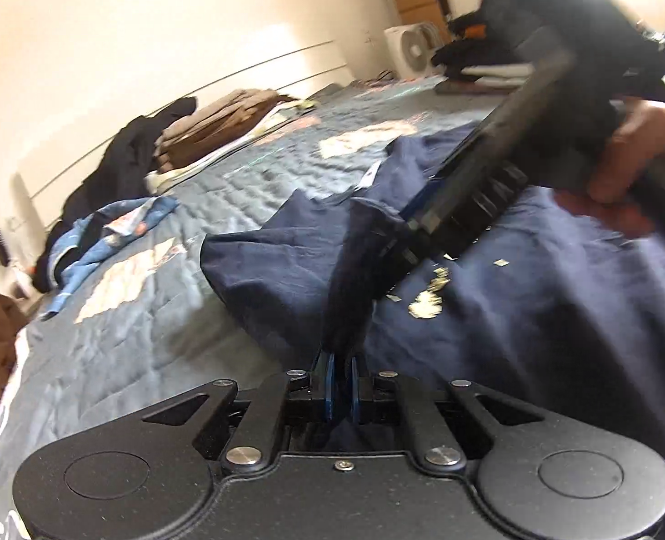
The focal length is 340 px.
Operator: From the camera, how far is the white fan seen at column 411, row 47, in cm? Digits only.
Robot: 156.2
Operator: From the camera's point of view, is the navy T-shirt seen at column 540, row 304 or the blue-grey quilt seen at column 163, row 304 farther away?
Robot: blue-grey quilt
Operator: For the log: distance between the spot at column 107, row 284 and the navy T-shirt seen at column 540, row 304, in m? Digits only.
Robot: 0.665
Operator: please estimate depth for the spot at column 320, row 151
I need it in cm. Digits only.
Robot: 70.3
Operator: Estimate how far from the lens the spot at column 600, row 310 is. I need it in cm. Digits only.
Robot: 16.7
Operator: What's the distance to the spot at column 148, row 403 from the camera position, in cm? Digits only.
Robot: 24.2
